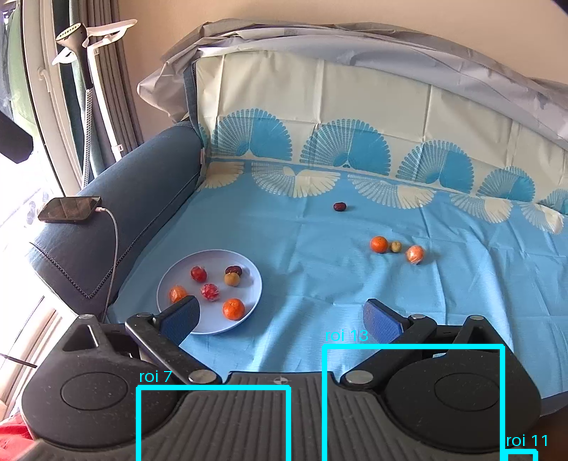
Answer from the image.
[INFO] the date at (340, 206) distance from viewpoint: 65 cm
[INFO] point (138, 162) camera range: 60 cm
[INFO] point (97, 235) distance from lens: 43 cm
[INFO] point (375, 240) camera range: 54 cm
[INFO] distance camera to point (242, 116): 74 cm
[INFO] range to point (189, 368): 6 cm
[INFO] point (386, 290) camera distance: 47 cm
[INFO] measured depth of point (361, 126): 70 cm
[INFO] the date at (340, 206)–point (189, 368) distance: 63 cm
